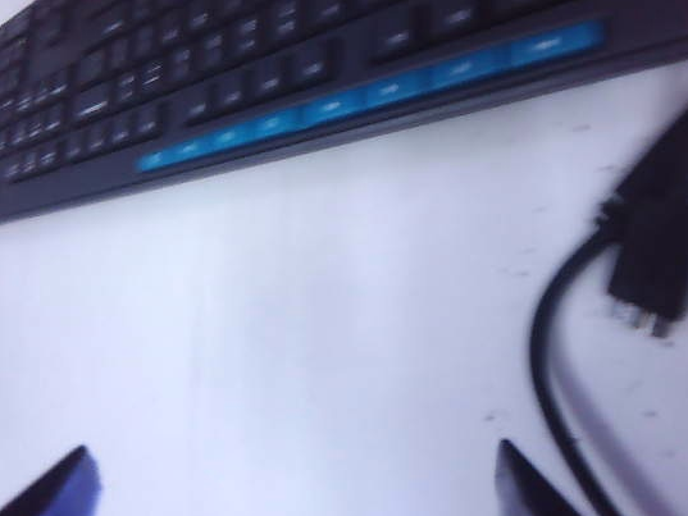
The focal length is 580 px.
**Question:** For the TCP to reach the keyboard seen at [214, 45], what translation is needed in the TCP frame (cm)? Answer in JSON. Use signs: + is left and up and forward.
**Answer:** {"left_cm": 4.7, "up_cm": 2.4, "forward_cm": 15.8}

